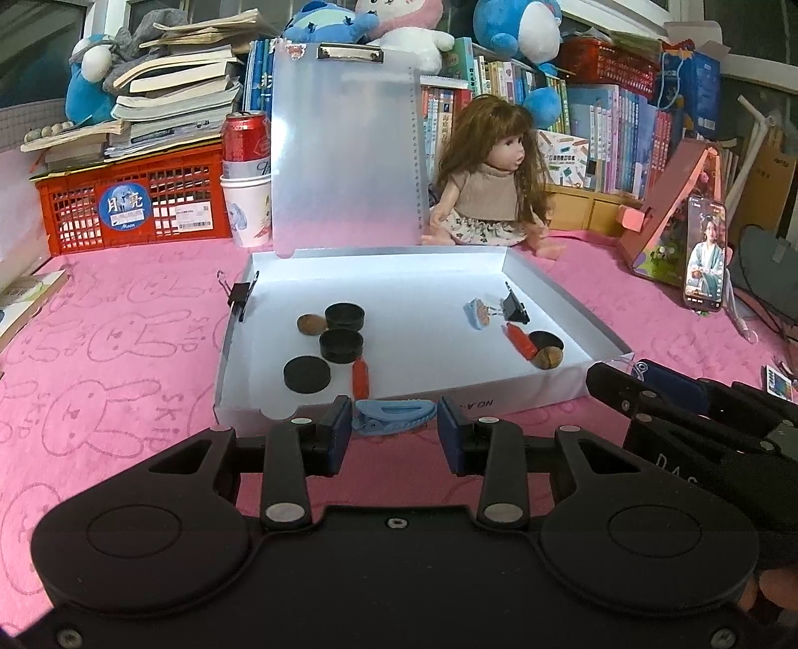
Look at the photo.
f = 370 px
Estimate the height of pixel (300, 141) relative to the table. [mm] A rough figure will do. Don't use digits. one hundred thirty-four millimetres
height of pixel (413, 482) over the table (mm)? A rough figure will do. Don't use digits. zero millimetres
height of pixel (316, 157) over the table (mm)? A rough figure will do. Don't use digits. one hundred twelve millimetres
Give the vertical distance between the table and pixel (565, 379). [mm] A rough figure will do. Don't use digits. twenty-six millimetres
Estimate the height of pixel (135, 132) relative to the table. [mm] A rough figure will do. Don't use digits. one hundred seventy-five millimetres
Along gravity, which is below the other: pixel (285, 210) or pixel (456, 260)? pixel (456, 260)
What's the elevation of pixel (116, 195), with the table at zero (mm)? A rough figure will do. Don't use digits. eighty-one millimetres
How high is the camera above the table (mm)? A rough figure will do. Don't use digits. one hundred seventy-eight millimetres
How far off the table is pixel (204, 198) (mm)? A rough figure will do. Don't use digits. fifty-eight millimetres
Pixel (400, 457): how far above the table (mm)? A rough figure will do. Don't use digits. zero millimetres
